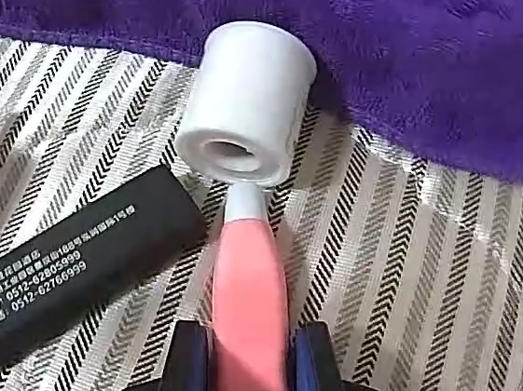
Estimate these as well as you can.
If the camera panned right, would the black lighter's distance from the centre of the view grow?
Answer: yes
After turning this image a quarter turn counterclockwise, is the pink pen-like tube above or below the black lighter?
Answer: above
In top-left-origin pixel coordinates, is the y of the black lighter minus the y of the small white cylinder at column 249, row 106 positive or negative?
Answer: positive
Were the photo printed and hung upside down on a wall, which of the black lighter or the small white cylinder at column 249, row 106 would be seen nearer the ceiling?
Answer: the black lighter
